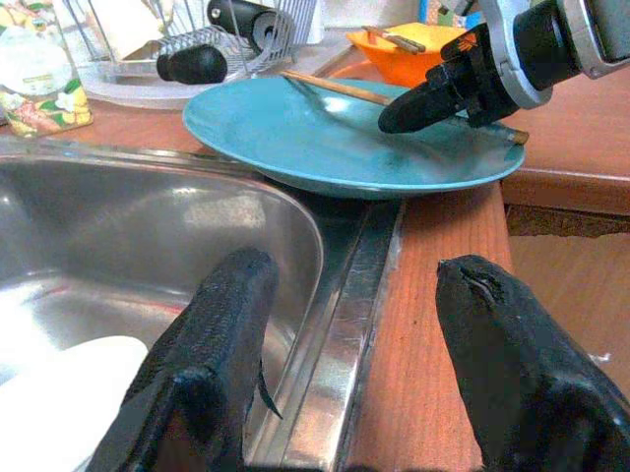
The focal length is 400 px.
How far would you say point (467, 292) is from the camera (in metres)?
0.08

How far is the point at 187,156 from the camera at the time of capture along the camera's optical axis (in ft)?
1.10

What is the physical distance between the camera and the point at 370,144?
12.97 inches

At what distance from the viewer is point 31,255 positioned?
15.42 inches

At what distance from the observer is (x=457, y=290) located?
8.9cm

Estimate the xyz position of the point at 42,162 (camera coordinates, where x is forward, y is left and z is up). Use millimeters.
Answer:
(347, 242, 65)

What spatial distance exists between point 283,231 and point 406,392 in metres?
0.15

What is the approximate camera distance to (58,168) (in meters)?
0.35

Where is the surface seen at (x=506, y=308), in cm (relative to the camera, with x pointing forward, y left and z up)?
(7.3, -3.4, -1.3)

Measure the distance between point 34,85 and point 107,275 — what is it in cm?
19.6

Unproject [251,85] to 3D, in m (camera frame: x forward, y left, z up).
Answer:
(0.344, 0.058, 0.132)

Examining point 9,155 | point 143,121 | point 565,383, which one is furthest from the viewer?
point 143,121

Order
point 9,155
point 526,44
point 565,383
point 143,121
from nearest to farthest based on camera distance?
point 565,383 < point 526,44 < point 9,155 < point 143,121

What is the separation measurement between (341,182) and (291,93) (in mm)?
198

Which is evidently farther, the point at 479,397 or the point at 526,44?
the point at 526,44

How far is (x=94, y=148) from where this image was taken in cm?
35.8

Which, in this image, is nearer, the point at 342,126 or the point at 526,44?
the point at 526,44

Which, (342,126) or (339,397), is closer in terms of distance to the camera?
(339,397)

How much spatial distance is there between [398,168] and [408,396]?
0.19 m

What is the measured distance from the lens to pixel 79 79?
0.41 meters

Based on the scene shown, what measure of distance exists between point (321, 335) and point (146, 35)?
0.50m

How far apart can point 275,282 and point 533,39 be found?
0.724ft

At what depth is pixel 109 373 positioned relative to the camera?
350mm
